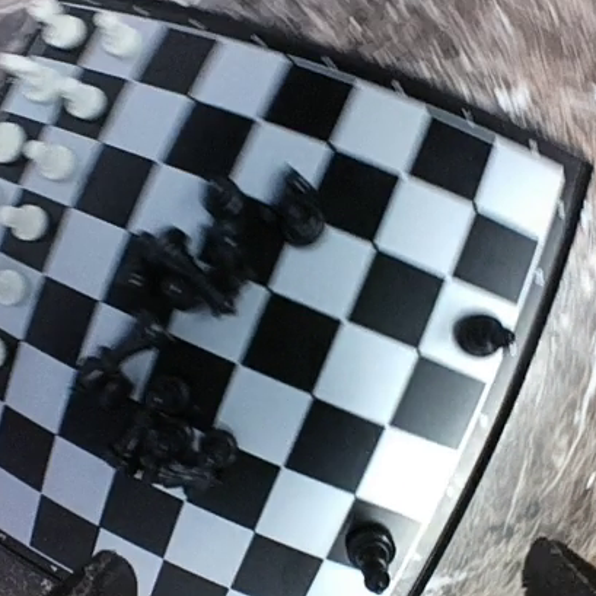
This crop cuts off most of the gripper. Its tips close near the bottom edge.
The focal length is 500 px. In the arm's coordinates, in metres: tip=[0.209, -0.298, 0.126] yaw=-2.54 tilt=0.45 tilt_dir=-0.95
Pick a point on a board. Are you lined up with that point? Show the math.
Board: pixel (363, 418)
Where the gripper would land: (331, 459)
Offset right in the image ≈ 0.013 m
Offset up in the image ≈ 0.017 m
Image right, in the arm's axes = (cos(yaw), sin(yaw)) = (cos(-2.54), sin(-2.54)) = (-0.824, -0.566)
Image up, in the arm's axes = (-sin(yaw), cos(yaw)) = (0.566, -0.824)
Move = offset right * image right + offset up * image up = 0.013 * (-0.824, -0.566) + 0.017 * (0.566, -0.824) = (-0.001, -0.021) m
Target = tip + move = (0.209, -0.298) + (-0.001, -0.021) = (0.208, -0.319) m
Distance to move = sqrt((-0.001)^2 + (-0.021)^2) = 0.021 m
Lined up (within 0.02 m)? 0.021 >= 0.02, so no
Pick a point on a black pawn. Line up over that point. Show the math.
Black pawn: pixel (369, 542)
Where the gripper would land: (331, 459)
Offset right in the image ≈ 0.015 m
Offset up in the image ≈ -0.033 m
Image right, in the arm's axes = (cos(yaw), sin(yaw)) = (cos(-2.54), sin(-2.54)) = (-0.824, -0.566)
Image up, in the arm's axes = (-sin(yaw), cos(yaw)) = (0.566, -0.824)
Move = offset right * image right + offset up * image up = 0.015 * (-0.824, -0.566) + (-0.033) * (0.566, -0.824) = (-0.031, 0.019) m
Target = tip + move = (0.209, -0.298) + (-0.031, 0.019) = (0.178, -0.279) m
Distance to move = sqrt((-0.031)^2 + 0.019^2) = 0.036 m
Lined up already (within 0.02 m)? 0.036 >= 0.02, so no
